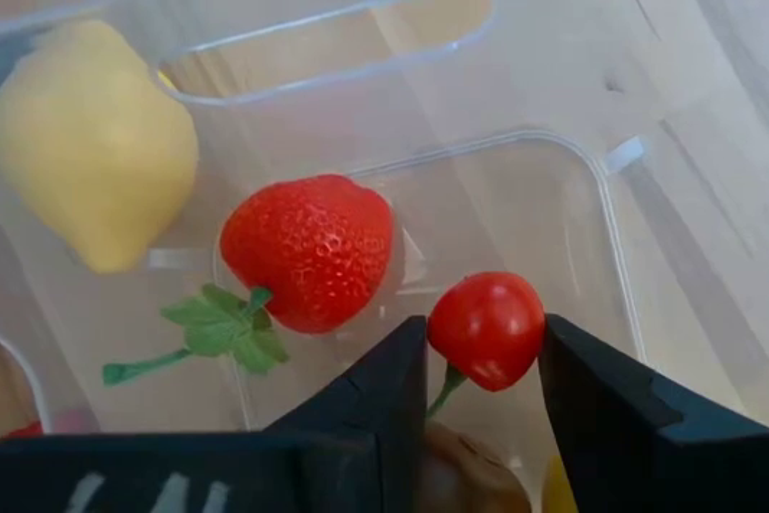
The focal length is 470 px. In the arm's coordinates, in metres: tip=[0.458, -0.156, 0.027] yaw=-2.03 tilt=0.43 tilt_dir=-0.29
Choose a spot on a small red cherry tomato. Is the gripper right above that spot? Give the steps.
Small red cherry tomato: pixel (486, 329)
Spot straight below the gripper: (488, 333)
Gap right in the picture ≈ 0.000 m
Gap up in the picture ≈ 0.003 m
Picture right, in the arm's axes = (cos(yaw), sin(yaw)) = (cos(-2.03), sin(-2.03)) = (-0.443, -0.896)
Picture up, in the arm's axes = (-sin(yaw), cos(yaw)) = (0.896, -0.443)
Move = gap right · picture right + gap up · picture up = 0.000 · (-0.443, -0.896) + 0.003 · (0.896, -0.443) = (0.003, -0.001) m
Target = tip + move = (0.458, -0.156) + (0.003, -0.001) = (0.461, -0.157) m
Distance to move = √(0.003² + (-0.001)²) = 0.003 m
Lined up (within 0.02 m)? 0.003 < 0.02, so yes
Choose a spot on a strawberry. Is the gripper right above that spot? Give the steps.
Strawberry: pixel (307, 251)
Spot straight below the gripper: (488, 333)
Gap right in the picture ≈ -0.043 m
Gap up in the picture ≈ 0.019 m
Picture right, in the arm's axes = (cos(yaw), sin(yaw)) = (cos(-2.03), sin(-2.03)) = (-0.443, -0.896)
Picture up, in the arm's axes = (-sin(yaw), cos(yaw)) = (0.896, -0.443)
Move = gap right · picture right + gap up · picture up = -0.043 · (-0.443, -0.896) + 0.019 · (0.896, -0.443) = (0.036, 0.030) m
Target = tip + move = (0.458, -0.156) + (0.036, 0.030) = (0.494, -0.126) m
Distance to move = √(0.036² + 0.030²) = 0.047 m
Lined up (within 0.02 m)? 0.047 ≥ 0.02, so no
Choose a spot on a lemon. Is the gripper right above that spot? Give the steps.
Lemon: pixel (94, 144)
Spot straight below the gripper: (488, 333)
Gap right in the picture ≈ -0.091 m
Gap up in the picture ≈ 0.043 m
Picture right, in the arm's axes = (cos(yaw), sin(yaw)) = (cos(-2.03), sin(-2.03)) = (-0.443, -0.896)
Picture up, in the arm's axes = (-sin(yaw), cos(yaw)) = (0.896, -0.443)
Move = gap right · picture right + gap up · picture up = -0.091 · (-0.443, -0.896) + 0.043 · (0.896, -0.443) = (0.079, 0.062) m
Target = tip + move = (0.458, -0.156) + (0.079, 0.062) = (0.537, -0.094) m
Distance to move = √(0.079² + 0.062²) = 0.100 m
Lined up (within 0.02 m)? 0.100 ≥ 0.02, so no
